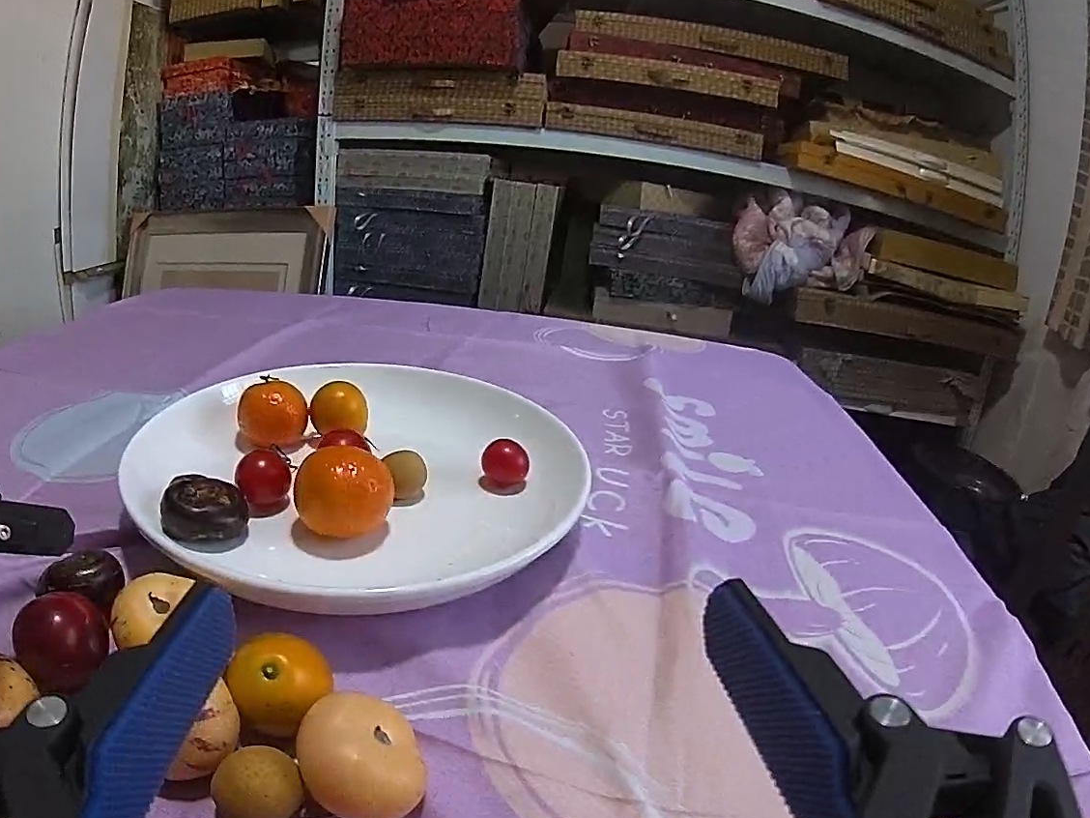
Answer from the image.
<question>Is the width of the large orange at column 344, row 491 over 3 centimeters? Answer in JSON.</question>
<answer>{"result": true}</answer>
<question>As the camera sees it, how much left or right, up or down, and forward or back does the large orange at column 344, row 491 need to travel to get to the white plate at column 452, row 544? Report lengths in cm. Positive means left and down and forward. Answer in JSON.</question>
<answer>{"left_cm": -4.7, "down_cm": 2.9, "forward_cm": 2.9}</answer>
